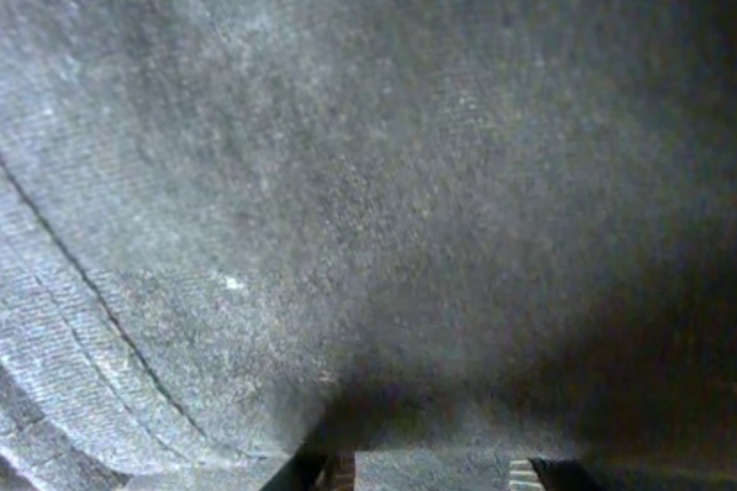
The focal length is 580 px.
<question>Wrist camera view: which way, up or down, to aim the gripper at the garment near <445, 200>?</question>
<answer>Up, in the image.</answer>
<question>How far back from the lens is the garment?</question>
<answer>The camera is 78 millimetres from the garment.</answer>
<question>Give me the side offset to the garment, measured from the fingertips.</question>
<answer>I'd say 2 millimetres right.</answer>
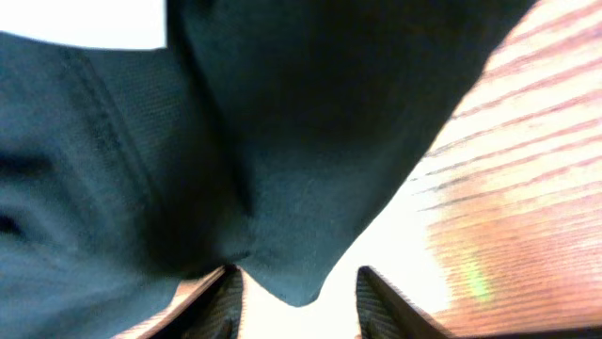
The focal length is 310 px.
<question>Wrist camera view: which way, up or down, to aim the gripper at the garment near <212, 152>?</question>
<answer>Up, in the image.</answer>
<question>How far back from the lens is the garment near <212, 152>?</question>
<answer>The camera is 107 millimetres from the garment near <212, 152>.</answer>
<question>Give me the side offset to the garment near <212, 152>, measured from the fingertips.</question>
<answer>I'd say 30 millimetres left.</answer>
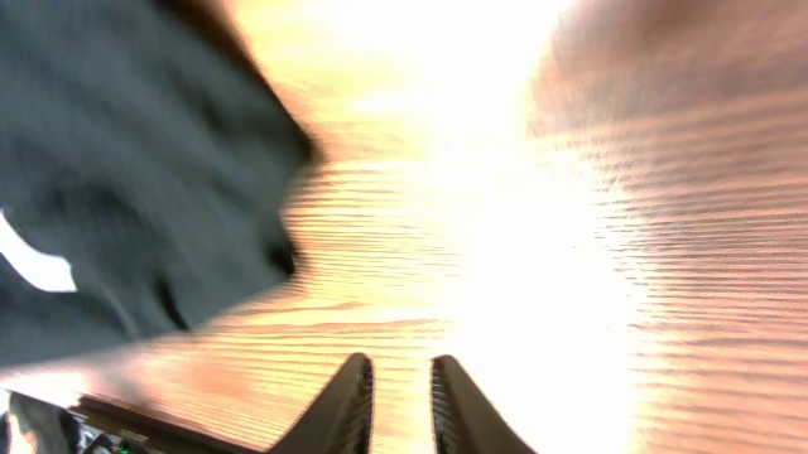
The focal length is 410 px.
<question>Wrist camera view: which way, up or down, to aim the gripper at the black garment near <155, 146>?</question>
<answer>Up, in the image.</answer>
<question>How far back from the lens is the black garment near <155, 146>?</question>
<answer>The camera is 177 millimetres from the black garment near <155, 146>.</answer>
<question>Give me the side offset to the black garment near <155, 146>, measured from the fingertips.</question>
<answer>I'd say 107 millimetres left.</answer>
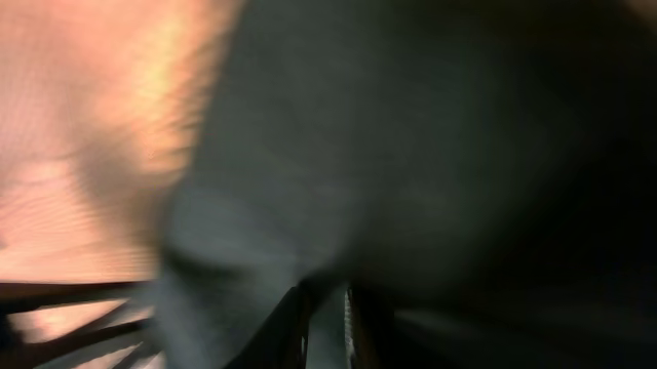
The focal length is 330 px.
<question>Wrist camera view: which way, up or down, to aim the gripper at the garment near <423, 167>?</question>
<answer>Up, in the image.</answer>
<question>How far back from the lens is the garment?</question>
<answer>The camera is 99 millimetres from the garment.</answer>
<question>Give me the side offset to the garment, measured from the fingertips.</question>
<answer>I'd say 29 millimetres right.</answer>
